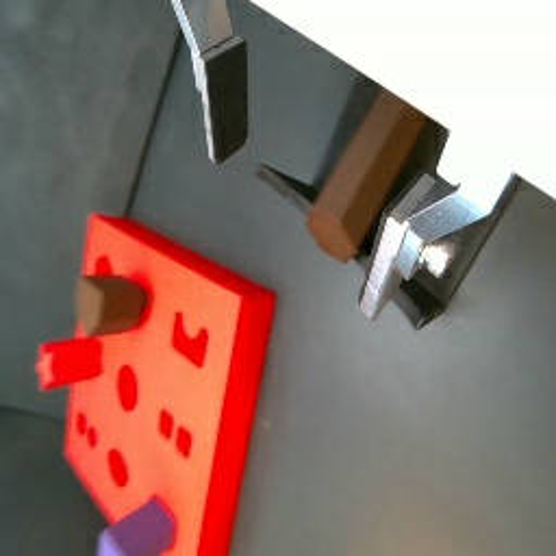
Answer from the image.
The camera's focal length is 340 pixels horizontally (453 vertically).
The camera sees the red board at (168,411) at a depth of 32.2 centimeters.
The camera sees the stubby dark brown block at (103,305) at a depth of 27.9 centimeters.
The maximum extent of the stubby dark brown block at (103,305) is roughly 5.6 centimeters.
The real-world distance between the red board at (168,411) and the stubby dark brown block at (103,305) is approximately 9.8 centimeters.
